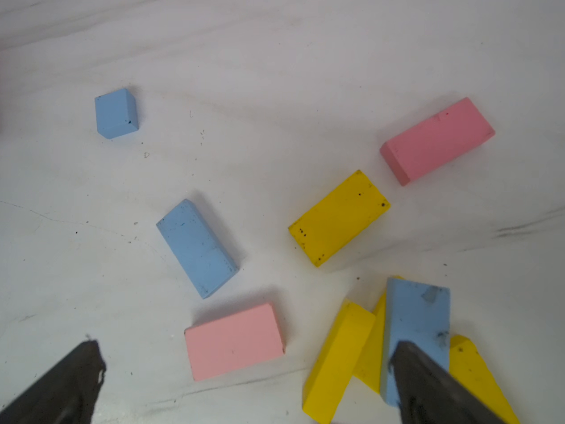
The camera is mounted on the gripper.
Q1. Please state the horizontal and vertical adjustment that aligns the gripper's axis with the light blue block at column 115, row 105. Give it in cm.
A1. Left 10.7 cm, up 3.8 cm

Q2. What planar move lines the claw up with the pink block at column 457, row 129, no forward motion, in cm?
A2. Right 13.8 cm, up 3.5 cm

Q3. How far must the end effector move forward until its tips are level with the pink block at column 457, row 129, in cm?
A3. 13.0 cm

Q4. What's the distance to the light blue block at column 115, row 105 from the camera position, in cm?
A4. 24.5 cm

